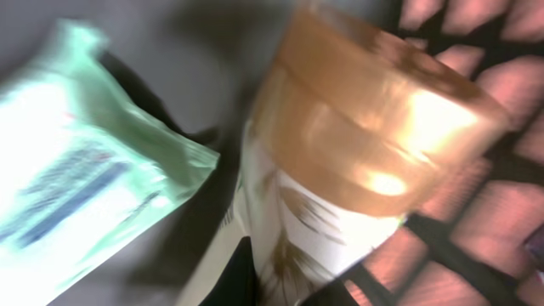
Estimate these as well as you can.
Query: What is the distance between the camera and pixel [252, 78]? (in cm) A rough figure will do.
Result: 14 cm
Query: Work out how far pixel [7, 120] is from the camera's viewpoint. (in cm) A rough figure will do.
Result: 10 cm
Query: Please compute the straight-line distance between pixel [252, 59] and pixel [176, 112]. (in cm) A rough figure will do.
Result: 5 cm
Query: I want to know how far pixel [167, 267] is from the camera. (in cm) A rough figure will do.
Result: 18 cm
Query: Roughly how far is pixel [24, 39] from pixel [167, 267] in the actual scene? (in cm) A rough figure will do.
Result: 14 cm
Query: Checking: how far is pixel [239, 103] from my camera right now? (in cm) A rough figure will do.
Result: 15 cm
